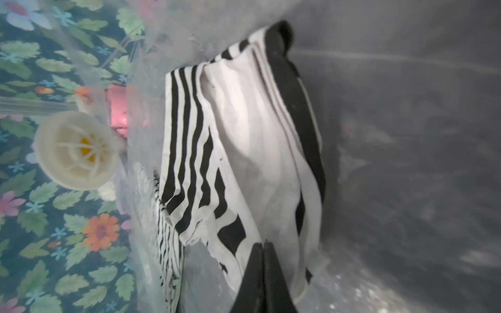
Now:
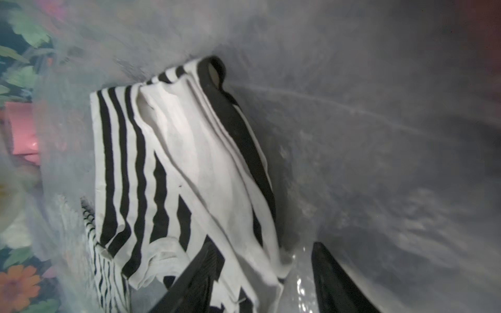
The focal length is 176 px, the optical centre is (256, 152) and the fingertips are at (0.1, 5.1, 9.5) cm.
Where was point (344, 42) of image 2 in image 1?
out of view
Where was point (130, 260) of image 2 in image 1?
[181, 220]
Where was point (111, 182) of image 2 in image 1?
[174, 151]
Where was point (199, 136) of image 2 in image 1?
[253, 113]
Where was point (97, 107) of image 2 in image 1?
[169, 85]
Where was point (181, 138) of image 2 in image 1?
[236, 115]
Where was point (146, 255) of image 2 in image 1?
[194, 218]
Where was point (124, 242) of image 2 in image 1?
[179, 204]
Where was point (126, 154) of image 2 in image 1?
[188, 127]
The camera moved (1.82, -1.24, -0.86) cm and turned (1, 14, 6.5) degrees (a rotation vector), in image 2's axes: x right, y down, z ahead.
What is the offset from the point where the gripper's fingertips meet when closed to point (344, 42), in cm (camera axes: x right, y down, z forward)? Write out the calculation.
Match in image 1: out of view, so can't triangulate
Depth by eye ~ 8.7 cm
Right of the camera ~ 4.3 cm
Down from the camera ~ -5.1 cm
Offset = (right, down, depth) - fingertips = (4.3, -5.1, 8.7) - (0.1, 5.1, 9.5) = (4.2, -10.2, -0.8) cm
If I closed now, would that point be between the fingertips? no
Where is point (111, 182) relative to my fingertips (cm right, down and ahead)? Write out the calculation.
Match in image 1: (174, 151)
Lens distortion: small, but non-square pixels can throw off triangulation
Depth by eye ~ 20.5 cm
Right of the camera ~ -17.0 cm
Down from the camera ~ 3.3 cm
Offset = (right, down, depth) - fingertips = (-17.0, 3.3, 20.5) - (0.1, 5.1, 9.5) = (-17.1, -1.8, 11.0) cm
If I closed now, would that point be between the fingertips? no
